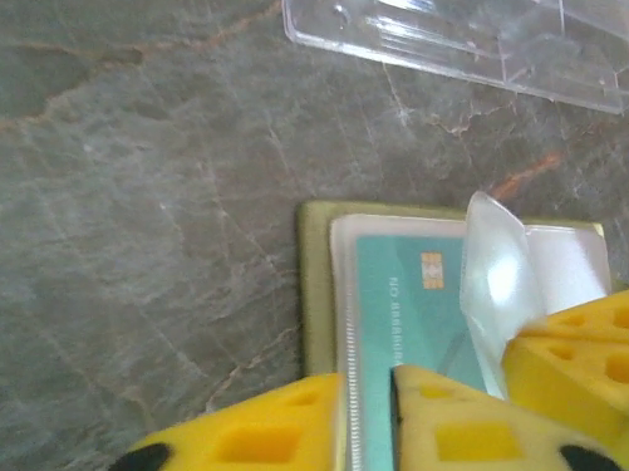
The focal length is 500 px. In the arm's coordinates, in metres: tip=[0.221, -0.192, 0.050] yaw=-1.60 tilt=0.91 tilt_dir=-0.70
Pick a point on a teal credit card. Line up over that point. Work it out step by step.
Teal credit card: pixel (417, 310)
Spot straight below the gripper: (267, 376)
Gap right in the picture ≈ 0.042 m
Gap up in the picture ≈ 0.016 m
Picture right, in the arm's axes = (cos(yaw), sin(yaw)) = (cos(-1.60), sin(-1.60)) = (-0.029, -1.000)
Picture up, in the arm's axes = (-sin(yaw), cos(yaw)) = (1.000, -0.029)
Move = gap right * picture right + gap up * picture up = 0.042 * (-0.029, -1.000) + 0.016 * (1.000, -0.029) = (0.015, -0.042) m
Goal = tip + move = (0.221, -0.192) + (0.015, -0.042) = (0.236, -0.234) m
Length of the move = sqrt(0.015^2 + (-0.042)^2) = 0.045 m
Lined up already (within 0.02 m)? 0.045 >= 0.02, so no
